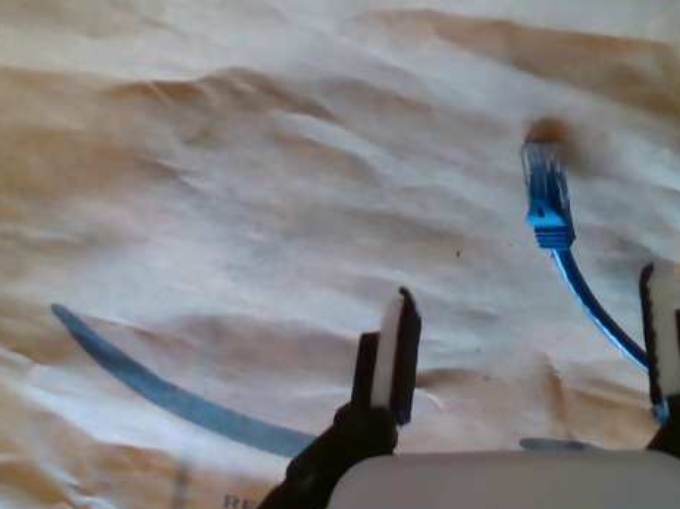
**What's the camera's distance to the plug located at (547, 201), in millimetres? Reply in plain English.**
I'd estimate 282 mm.

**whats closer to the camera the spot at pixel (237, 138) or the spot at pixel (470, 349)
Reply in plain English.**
I'd say the spot at pixel (237, 138).

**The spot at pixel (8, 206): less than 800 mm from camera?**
Yes

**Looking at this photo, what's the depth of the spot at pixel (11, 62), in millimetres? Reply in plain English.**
About 306 mm.

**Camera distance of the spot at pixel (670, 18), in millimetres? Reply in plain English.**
About 241 mm from the camera.

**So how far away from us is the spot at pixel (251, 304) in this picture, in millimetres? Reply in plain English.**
376 mm, roughly.

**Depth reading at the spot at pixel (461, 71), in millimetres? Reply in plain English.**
Estimated at 267 mm.

